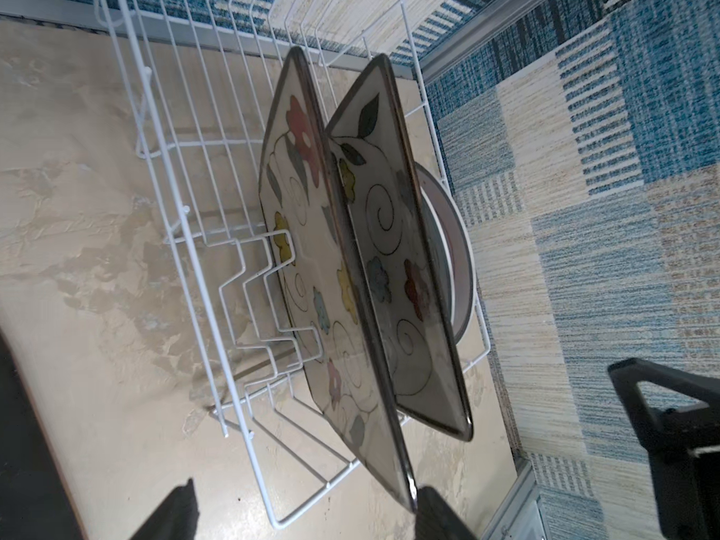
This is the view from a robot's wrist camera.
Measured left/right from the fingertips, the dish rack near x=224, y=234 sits 8.5 cm left.
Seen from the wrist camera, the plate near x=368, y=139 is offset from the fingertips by 3.9 cm right.
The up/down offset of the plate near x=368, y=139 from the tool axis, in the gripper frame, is 7.4 cm up.
